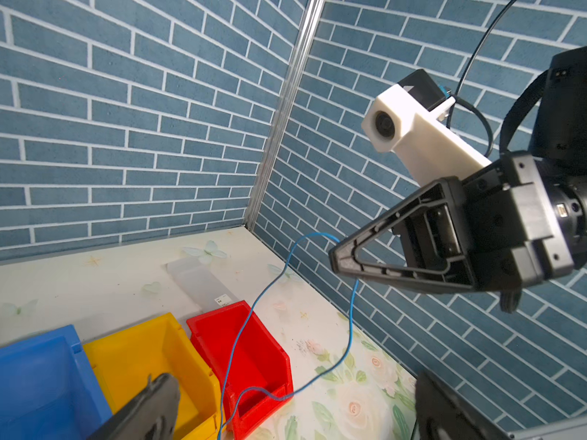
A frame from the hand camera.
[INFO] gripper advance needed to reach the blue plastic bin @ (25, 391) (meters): 0.115
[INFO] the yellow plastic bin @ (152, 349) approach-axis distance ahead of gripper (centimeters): 21.7
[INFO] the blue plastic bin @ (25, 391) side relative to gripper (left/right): left
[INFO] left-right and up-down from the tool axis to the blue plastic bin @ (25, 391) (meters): left 0.311, down 0.190
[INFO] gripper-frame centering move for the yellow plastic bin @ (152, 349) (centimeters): left 22.9, down 24.5
